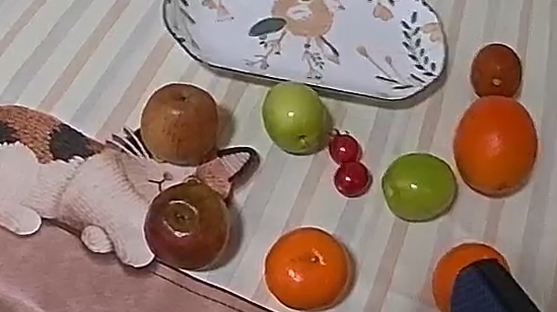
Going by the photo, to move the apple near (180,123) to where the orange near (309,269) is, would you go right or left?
right
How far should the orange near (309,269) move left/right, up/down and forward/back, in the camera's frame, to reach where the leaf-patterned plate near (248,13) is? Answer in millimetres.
left 29, up 203 and forward 191
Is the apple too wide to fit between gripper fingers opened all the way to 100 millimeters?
no
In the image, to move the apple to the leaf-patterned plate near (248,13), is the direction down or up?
up
